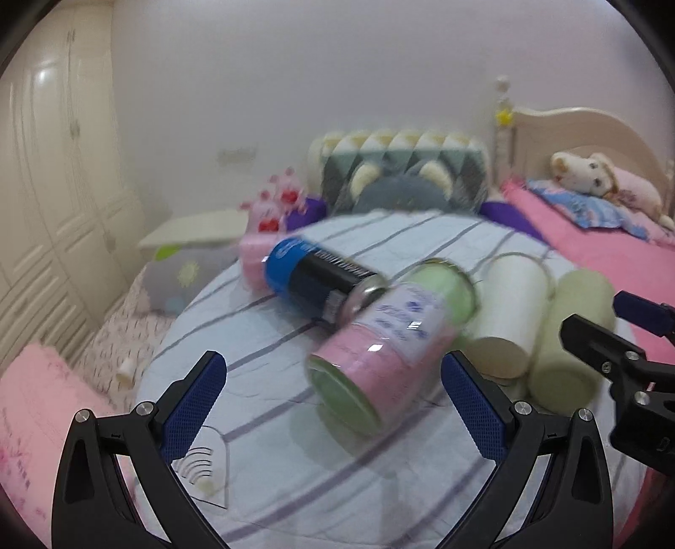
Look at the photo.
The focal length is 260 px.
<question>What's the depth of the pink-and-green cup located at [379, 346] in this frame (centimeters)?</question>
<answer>about 13.5 cm</answer>
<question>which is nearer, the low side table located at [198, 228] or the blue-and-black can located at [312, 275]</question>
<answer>the blue-and-black can</answer>
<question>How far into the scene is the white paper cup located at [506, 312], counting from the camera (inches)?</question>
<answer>about 6.0 in</answer>
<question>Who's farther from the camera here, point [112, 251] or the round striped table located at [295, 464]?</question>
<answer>point [112, 251]</answer>
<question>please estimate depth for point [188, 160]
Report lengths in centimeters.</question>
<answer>about 123.8 cm</answer>
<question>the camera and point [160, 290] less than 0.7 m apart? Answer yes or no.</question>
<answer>no</answer>
